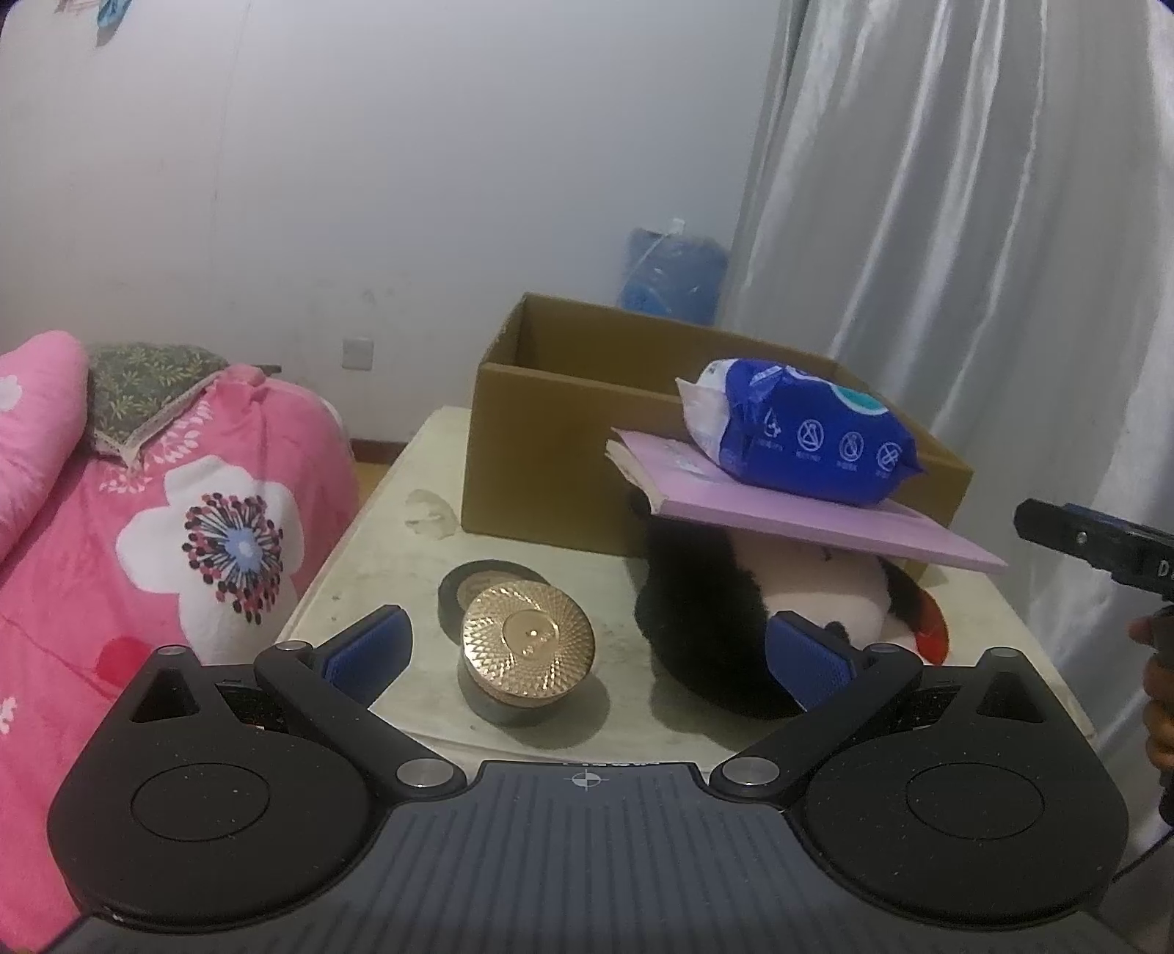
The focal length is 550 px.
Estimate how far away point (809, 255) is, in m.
0.704
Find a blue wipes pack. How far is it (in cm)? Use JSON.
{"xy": [776, 425], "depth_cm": 22.9}
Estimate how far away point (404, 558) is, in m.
0.282
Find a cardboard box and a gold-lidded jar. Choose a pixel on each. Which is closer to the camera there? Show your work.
Cardboard box: at (548, 349), depth ≈ 51.9 cm
Gold-lidded jar: at (527, 641), depth ≈ 20.3 cm
Comparison: 20.3 < 51.9
Closer to the camera: gold-lidded jar
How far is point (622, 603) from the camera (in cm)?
29.1
